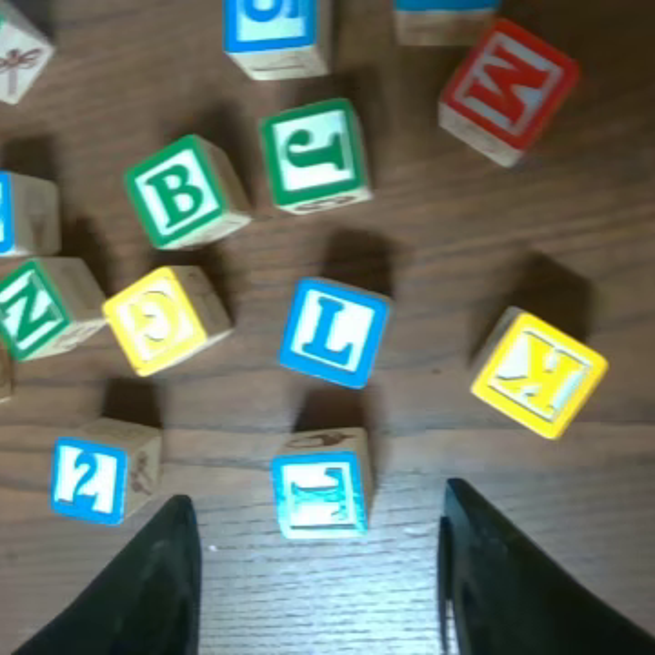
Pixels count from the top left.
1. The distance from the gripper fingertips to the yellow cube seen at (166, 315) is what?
0.127 m away.
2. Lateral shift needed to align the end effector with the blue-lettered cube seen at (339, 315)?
Looks like 0.011 m right.
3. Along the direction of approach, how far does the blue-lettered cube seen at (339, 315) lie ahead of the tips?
Around 0.105 m to go.
